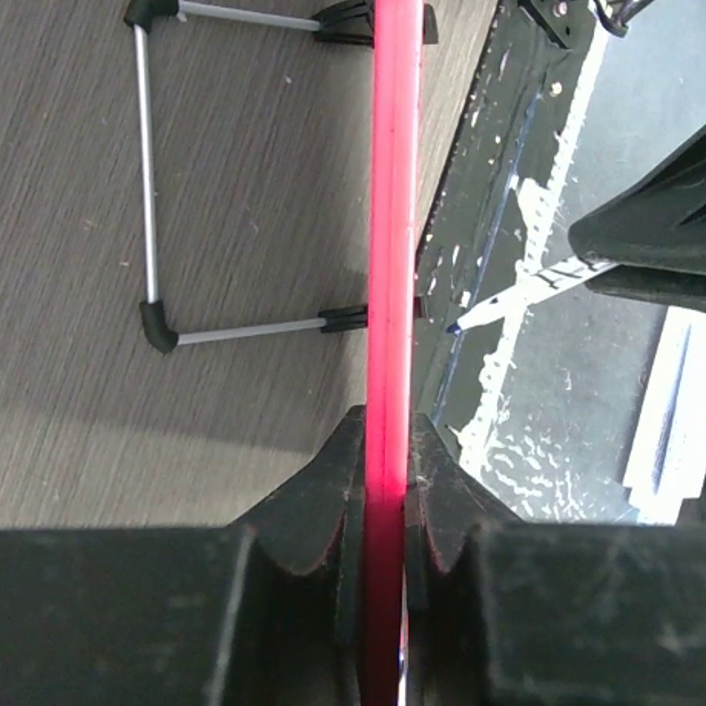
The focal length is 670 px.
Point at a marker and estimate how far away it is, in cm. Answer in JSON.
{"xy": [568, 272], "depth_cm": 23.5}
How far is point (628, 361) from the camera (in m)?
0.667
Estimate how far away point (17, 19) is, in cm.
25.3
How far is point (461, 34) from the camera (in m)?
0.426
